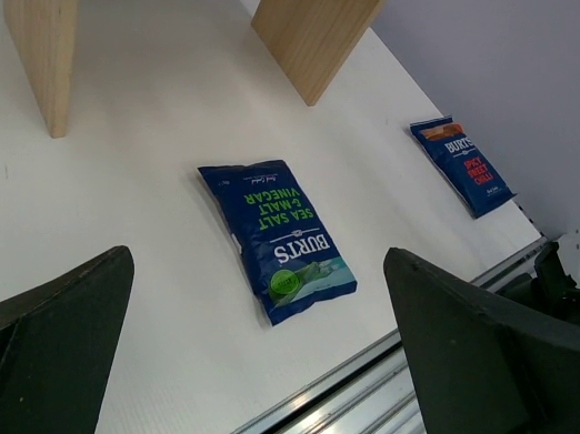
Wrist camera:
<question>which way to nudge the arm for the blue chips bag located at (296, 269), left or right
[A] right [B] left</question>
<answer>[A]</answer>
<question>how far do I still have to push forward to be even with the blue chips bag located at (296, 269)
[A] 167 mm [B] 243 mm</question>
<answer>[A]</answer>
